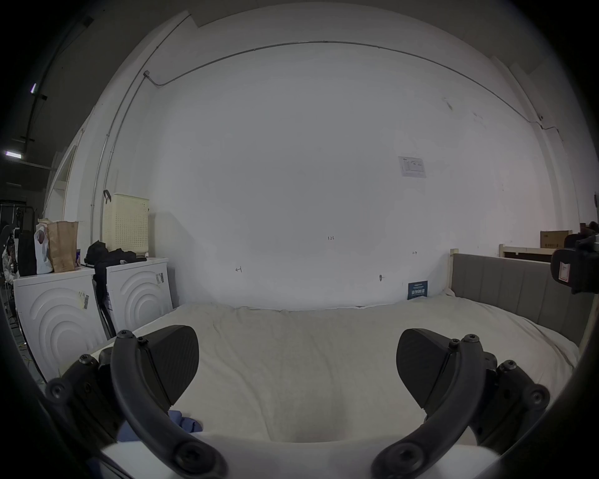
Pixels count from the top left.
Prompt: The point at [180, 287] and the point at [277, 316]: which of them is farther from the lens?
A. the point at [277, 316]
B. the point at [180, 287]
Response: B

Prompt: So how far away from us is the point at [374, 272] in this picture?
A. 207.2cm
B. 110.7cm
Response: B

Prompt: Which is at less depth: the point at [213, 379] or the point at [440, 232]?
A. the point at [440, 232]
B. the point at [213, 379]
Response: B

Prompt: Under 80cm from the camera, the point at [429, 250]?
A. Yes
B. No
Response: B

